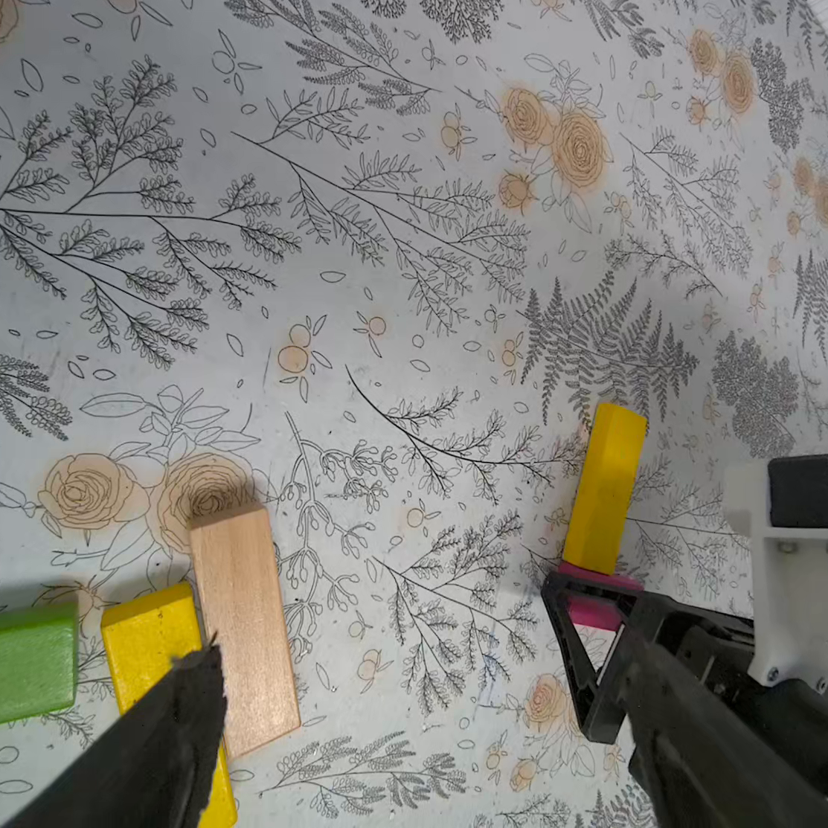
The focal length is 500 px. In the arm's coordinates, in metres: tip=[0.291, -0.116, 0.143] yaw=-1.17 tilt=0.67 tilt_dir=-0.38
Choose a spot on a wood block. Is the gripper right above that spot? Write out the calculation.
Wood block: at (230, 538)
Going straight down, the gripper lands at: (264, 516)
Offset right in the image ≈ -0.013 m
Offset up in the image ≈ -0.006 m
Image right, in the arm's axes = (cos(yaw), sin(yaw)) = (cos(-1.17), sin(-1.17)) = (0.390, -0.921)
Image up, in the arm's axes = (-sin(yaw), cos(yaw)) = (0.921, 0.390)
Move = offset right · image right + offset up · image up = -0.013 · (0.390, -0.921) + (-0.006) · (0.921, 0.390) = (-0.011, 0.010) m
Target = tip + move = (0.291, -0.116) + (-0.011, 0.010) = (0.280, -0.106) m
Length of the move = √((-0.011)² + 0.010²) = 0.015 m
Lined up (within 0.02 m)? 0.015 < 0.02, so yes
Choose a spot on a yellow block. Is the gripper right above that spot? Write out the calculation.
Yellow block: at (617, 439)
Going straight down, the gripper lands at: (264, 516)
Offset right in the image ≈ 0.203 m
Offset up in the image ≈ 0.017 m
Image right, in the arm's axes = (cos(yaw), sin(yaw)) = (cos(-1.17), sin(-1.17)) = (0.390, -0.921)
Image up, in the arm's axes = (-sin(yaw), cos(yaw)) = (0.921, 0.390)
Move = offset right · image right + offset up · image up = 0.203 · (0.390, -0.921) + 0.017 · (0.921, 0.390) = (0.095, -0.180) m
Target = tip + move = (0.291, -0.116) + (0.095, -0.180) = (0.386, -0.296) m
Length of the move = √(0.095² + (-0.180)²) = 0.204 m
Lined up (within 0.02 m)? 0.204 ≥ 0.02, so no
